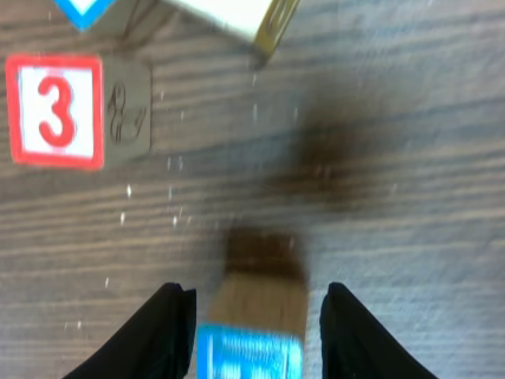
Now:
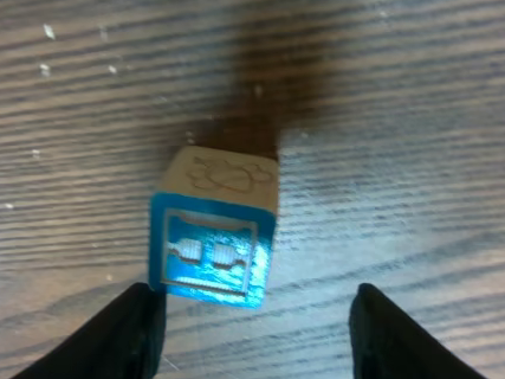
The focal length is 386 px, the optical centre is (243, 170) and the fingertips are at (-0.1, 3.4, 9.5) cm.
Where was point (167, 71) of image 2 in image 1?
[218, 224]
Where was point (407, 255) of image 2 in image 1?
out of view
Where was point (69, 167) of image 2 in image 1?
[132, 294]
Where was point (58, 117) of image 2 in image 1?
[128, 254]
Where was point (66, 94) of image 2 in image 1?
[137, 237]
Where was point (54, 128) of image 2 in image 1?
[125, 263]
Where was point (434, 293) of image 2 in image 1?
out of view
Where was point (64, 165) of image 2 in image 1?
[128, 293]
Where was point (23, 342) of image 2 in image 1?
out of view
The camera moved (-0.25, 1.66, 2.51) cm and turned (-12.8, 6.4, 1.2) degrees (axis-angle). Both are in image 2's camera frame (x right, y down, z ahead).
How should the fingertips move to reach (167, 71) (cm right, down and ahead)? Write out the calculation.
In image 1: (218, 224)
Lens distortion: small
Without the rotation = (218, 224) rotated by (12.8, -6.4, -1.2) degrees = (175, 138)
Disparity in y = 138 - 71 = 67 px
Pixels from centre = 138 - 170 = -32 px
Depth = (focal length * move down - pixels from centre * move ahead) / disparity = (386 * 1.66 - (-32) * 2.51) / 67 = (640.76 - (-80.32)) / 67 = 721.08 / 67 = 10.8 cm
Right of the camera = (x - centre x) * depth / focal length = (167 - 243) * 10.8 / 386 = -2.1 cm
Down from the camera = (y - centre y) * depth / focal length = (71 - 170) * 10.8 / 386 = -2.8 cm
Offset = (right, down, depth) - fingertips = (-2.1, -2.8, 10.8) - (-0.1, 3.4, 9.5) = (-2.0, -6.2, 1.3) cm
Between the fingers? no
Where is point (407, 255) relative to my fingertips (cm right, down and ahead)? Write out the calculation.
In image 1: out of view, so can't triangulate
Estimated depth: about 12.3 cm
Right of the camera = (x - centre x) * depth / focal length = (407 - 243) * 12.3 / 386 = 5.2 cm
Down from the camera = (y - centre y) * depth / focal length = (255 - 170) * 12.3 / 386 = 2.7 cm
Offset = (right, down, depth) - fingertips = (5.2, 2.7, 12.3) - (-0.1, 3.4, 9.5) = (5.3, -0.7, 2.8) cm
Between the fingers? no
